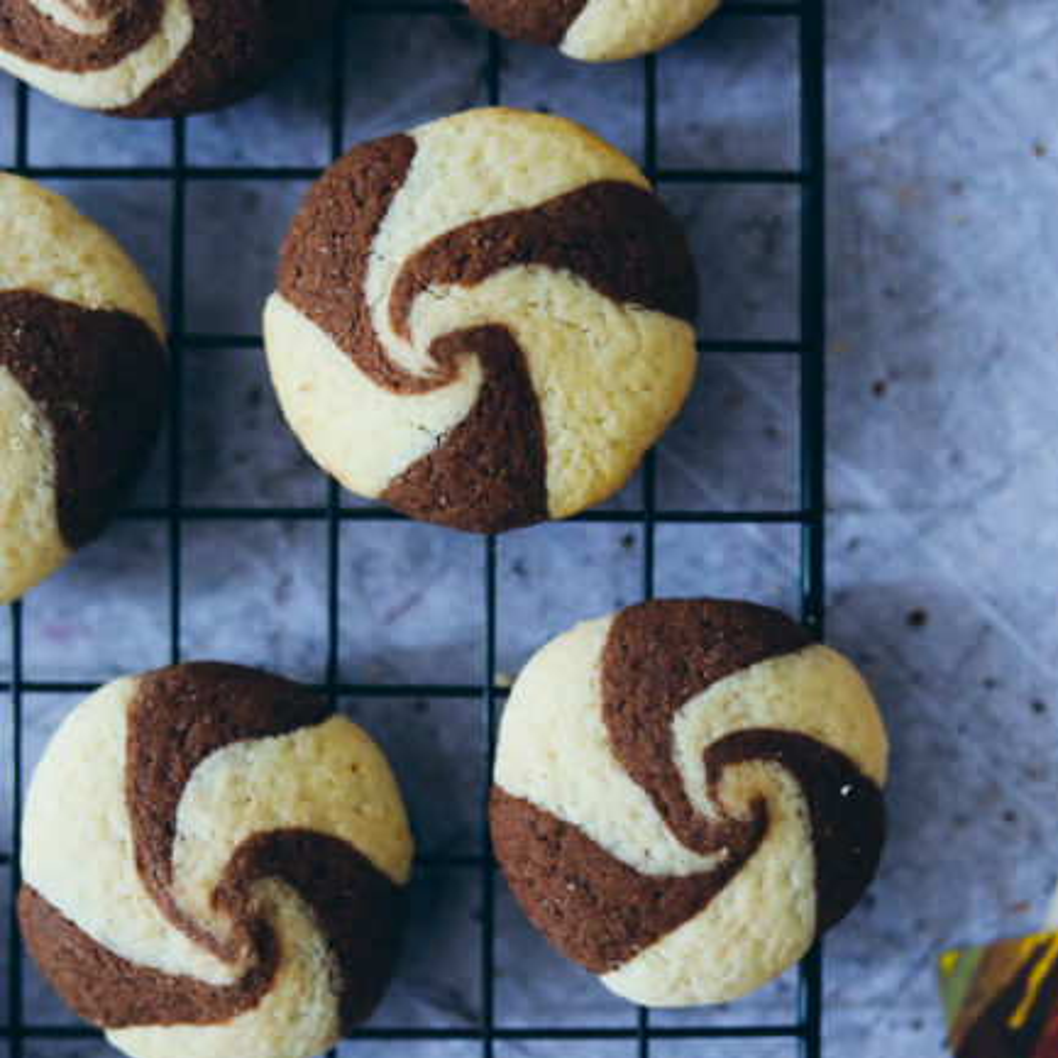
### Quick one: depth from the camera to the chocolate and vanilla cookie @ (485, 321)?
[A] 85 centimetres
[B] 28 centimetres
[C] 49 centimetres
[B]

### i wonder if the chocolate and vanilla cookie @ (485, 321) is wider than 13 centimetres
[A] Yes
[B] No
[B]

